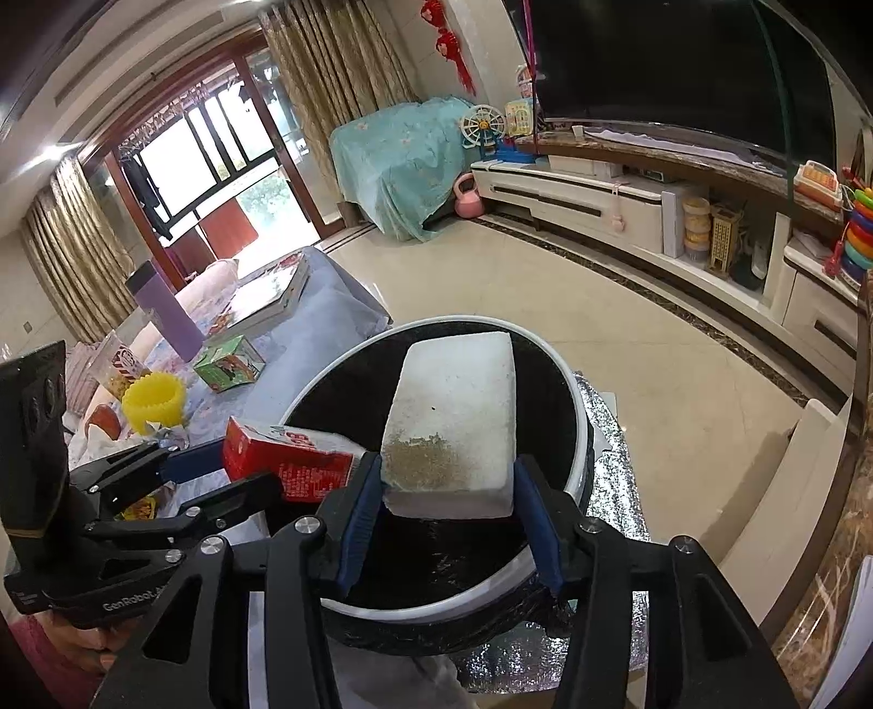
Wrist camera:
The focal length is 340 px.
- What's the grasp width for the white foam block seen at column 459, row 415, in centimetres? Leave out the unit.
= 4.8
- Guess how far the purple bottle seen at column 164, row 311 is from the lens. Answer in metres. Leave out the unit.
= 0.392
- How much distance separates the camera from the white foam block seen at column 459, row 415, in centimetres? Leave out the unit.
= 12.1
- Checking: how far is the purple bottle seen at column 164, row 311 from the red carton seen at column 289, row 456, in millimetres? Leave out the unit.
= 470
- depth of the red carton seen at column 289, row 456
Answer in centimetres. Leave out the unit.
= 14.1
